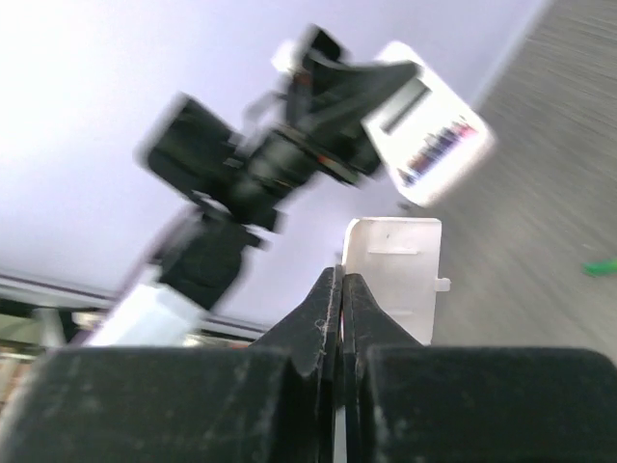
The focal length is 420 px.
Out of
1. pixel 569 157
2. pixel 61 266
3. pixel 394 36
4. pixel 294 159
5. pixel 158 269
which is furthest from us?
pixel 61 266

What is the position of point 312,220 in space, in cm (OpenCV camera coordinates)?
(0.9, -1.9, 71.6)

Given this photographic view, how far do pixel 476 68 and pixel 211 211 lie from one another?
17.43 inches

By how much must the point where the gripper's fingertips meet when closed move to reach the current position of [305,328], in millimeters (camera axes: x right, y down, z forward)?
(-13, 4, -58)

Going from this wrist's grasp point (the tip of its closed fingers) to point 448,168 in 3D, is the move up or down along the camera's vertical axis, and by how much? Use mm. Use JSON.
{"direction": "up", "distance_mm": 49}

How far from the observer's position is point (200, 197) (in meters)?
0.35

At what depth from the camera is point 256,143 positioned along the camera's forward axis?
33.6cm

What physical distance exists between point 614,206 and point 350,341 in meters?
0.36

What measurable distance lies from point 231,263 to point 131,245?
39.1 cm

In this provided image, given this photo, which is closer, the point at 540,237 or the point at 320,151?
the point at 320,151

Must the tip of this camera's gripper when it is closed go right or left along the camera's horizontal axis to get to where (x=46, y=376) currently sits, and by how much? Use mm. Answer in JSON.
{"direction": "left", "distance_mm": 33}

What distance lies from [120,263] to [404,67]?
594 millimetres

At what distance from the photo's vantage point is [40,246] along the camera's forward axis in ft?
2.16

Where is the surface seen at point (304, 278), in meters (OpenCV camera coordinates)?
(-0.006, 0.087, 0.785)

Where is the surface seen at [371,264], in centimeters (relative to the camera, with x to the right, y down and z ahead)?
(2.2, 1.1, 14.1)

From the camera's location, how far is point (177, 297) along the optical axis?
34.6cm

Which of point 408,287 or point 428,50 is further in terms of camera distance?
point 428,50

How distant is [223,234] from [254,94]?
0.29m

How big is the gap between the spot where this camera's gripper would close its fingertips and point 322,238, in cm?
59.3

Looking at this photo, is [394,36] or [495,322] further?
[394,36]

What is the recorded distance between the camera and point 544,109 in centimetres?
43.8

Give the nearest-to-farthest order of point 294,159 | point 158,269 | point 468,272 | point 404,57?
1. point 404,57
2. point 294,159
3. point 158,269
4. point 468,272

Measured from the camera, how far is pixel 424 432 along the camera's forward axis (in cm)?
3.0

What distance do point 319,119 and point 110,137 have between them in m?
0.41

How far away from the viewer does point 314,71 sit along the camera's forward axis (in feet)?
1.01

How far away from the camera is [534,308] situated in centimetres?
37.7

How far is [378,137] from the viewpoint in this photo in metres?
0.25
